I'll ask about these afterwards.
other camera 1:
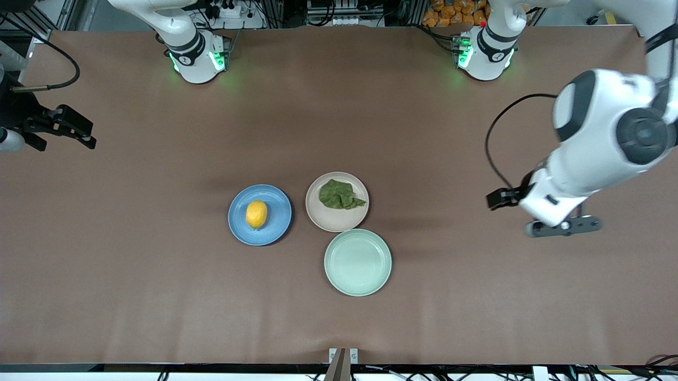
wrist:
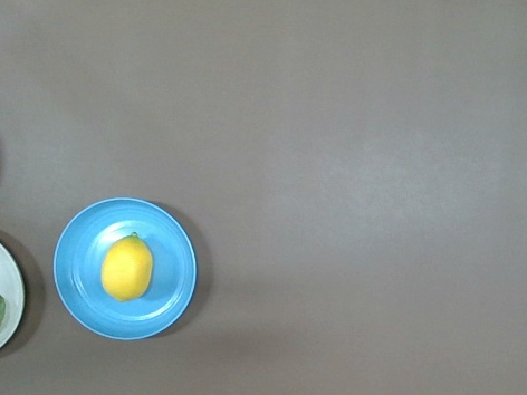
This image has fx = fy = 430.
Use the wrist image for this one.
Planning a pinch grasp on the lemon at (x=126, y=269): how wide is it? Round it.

8 centimetres

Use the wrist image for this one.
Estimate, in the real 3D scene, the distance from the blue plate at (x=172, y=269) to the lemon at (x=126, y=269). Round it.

7 centimetres

